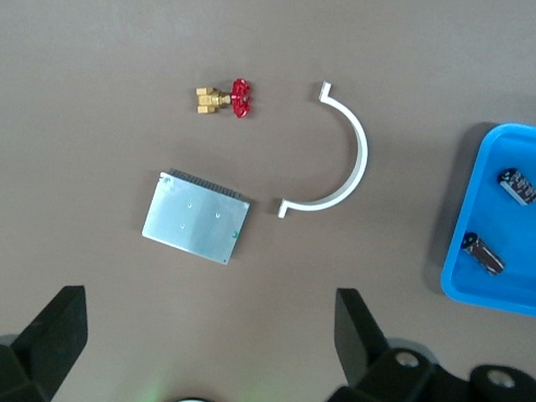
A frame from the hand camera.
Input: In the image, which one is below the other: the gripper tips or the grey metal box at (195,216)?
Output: the gripper tips
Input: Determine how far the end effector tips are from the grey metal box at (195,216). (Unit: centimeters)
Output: 43 centimeters
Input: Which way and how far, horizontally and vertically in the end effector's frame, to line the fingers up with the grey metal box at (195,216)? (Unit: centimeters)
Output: left: 5 centimeters and down: 7 centimeters
